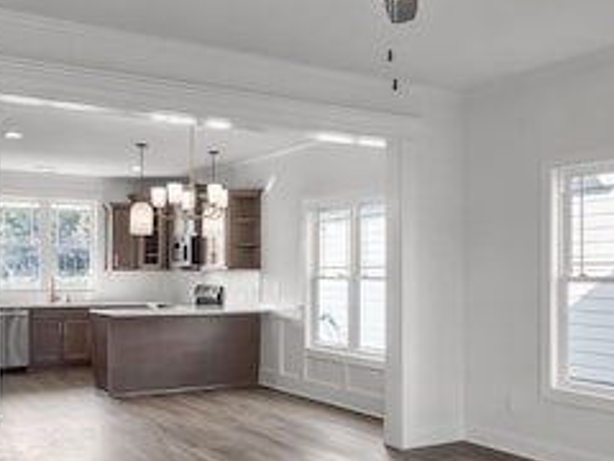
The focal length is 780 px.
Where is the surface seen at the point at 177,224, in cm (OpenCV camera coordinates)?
(-171, -7, 1062)

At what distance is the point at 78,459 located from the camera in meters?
5.50

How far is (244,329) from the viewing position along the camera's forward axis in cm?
901

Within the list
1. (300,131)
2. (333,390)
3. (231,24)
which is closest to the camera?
(231,24)

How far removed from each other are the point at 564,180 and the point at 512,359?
53.6 inches

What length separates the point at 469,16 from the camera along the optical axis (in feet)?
14.3

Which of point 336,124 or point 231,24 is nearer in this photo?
point 231,24

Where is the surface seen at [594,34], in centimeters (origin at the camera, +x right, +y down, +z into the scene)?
(173, -116, 464)

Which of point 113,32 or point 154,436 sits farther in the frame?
point 154,436

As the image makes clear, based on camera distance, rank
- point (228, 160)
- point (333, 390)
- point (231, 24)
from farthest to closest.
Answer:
point (228, 160) → point (333, 390) → point (231, 24)

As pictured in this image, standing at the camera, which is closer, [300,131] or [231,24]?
[231,24]

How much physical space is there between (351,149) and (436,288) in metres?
2.15

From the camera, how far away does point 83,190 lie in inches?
459

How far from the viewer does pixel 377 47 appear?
497cm

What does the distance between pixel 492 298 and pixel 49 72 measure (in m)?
3.44

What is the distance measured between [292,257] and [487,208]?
130 inches

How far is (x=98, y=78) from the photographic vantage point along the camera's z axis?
4664 mm

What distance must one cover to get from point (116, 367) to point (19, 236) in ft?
12.7

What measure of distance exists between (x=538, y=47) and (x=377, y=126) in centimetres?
133

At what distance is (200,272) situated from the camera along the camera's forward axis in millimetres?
11536

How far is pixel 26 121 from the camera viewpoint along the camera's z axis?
25.3ft

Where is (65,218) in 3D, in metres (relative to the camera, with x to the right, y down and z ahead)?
(-3.50, -0.14, 11.61)

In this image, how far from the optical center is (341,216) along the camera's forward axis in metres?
8.06
